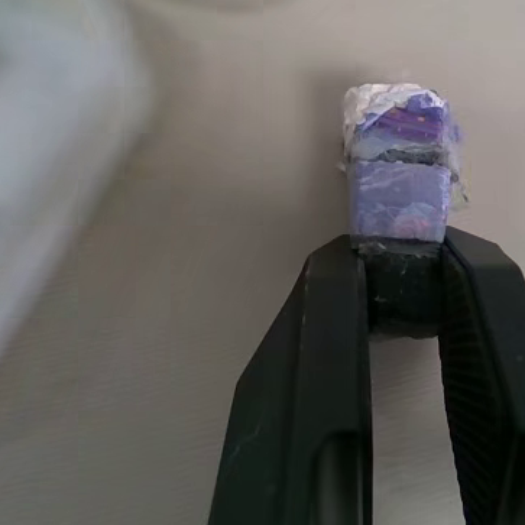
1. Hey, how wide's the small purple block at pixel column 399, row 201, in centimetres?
Something like 1.5 centimetres.
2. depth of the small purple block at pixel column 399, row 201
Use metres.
Close to 0.089 metres.
